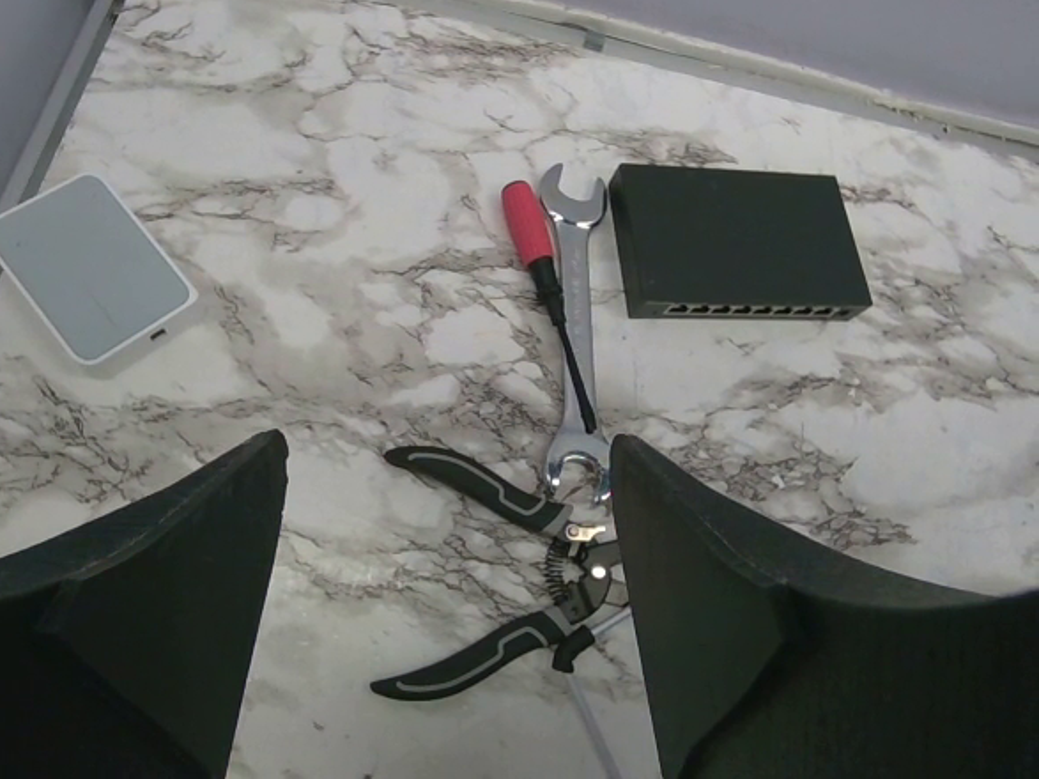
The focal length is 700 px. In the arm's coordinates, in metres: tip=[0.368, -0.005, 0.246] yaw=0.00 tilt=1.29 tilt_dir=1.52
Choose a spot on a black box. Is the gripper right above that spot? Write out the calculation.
Black box: at (717, 243)
Spot straight below the gripper: (386, 576)
Error right in the picture ≈ 0.195 m
Error up in the picture ≈ 0.203 m
Picture right, in the arm's axes = (cos(yaw), sin(yaw)) = (cos(0.00), sin(0.00)) = (1.000, 0.000)
Picture up, in the arm's axes = (-sin(yaw), cos(yaw)) = (0.000, 1.000)
Move = error right × picture right + error up × picture up = 0.195 × (1.000, 0.000) + 0.203 × (0.000, 1.000) = (0.195, 0.203) m
New position = tip + move = (0.368, -0.005) + (0.195, 0.203) = (0.563, 0.198) m
Length of the move = √(0.195² + 0.203²) = 0.281 m
Lined up (within 0.02 m)? 0.281 ≥ 0.02, so no
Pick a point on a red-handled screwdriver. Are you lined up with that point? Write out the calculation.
Red-handled screwdriver: at (526, 216)
Spot straight below the gripper: (386, 576)
Error right in the picture ≈ 0.074 m
Error up in the picture ≈ 0.214 m
Picture right, in the arm's axes = (cos(yaw), sin(yaw)) = (cos(0.00), sin(0.00)) = (1.000, 0.000)
Picture up, in the arm's axes = (-sin(yaw), cos(yaw)) = (0.000, 1.000)
Move = error right × picture right + error up × picture up = 0.074 × (1.000, 0.000) + 0.214 × (0.000, 1.000) = (0.074, 0.214) m
New position = tip + move = (0.368, -0.005) + (0.074, 0.214) = (0.442, 0.209) m
Length of the move = √(0.074² + 0.214²) = 0.226 m
Lined up (within 0.02 m)? 0.226 ≥ 0.02, so no
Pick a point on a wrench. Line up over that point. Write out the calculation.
Wrench: at (572, 216)
Spot straight below the gripper: (386, 576)
Error right in the picture ≈ 0.107 m
Error up in the picture ≈ 0.224 m
Picture right, in the arm's axes = (cos(yaw), sin(yaw)) = (cos(0.00), sin(0.00)) = (1.000, 0.000)
Picture up, in the arm's axes = (-sin(yaw), cos(yaw)) = (0.000, 1.000)
Move = error right × picture right + error up × picture up = 0.107 × (1.000, 0.000) + 0.224 × (0.000, 1.000) = (0.107, 0.224) m
New position = tip + move = (0.368, -0.005) + (0.107, 0.224) = (0.475, 0.219) m
Length of the move = √(0.107² + 0.224²) = 0.248 m
Lined up before moving (within 0.02 m)? 0.248 ≥ 0.02, so no
